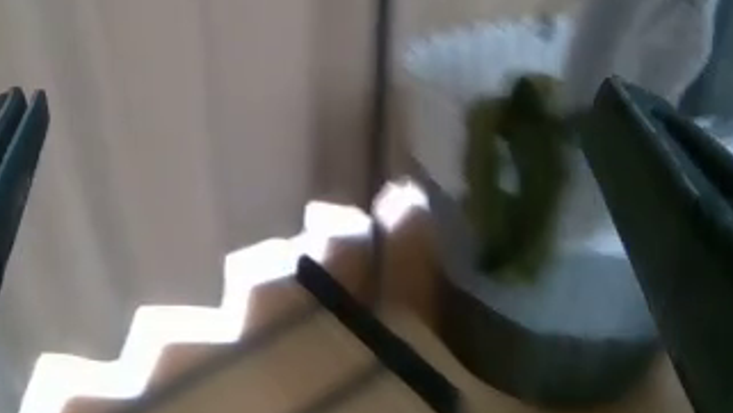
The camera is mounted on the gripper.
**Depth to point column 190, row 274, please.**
Roughly 115.6 centimeters from the viewpoint.

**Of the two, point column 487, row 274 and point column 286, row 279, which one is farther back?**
That's point column 286, row 279.

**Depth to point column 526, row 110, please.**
85.9 centimeters from the camera.

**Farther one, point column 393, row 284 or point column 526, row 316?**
point column 393, row 284

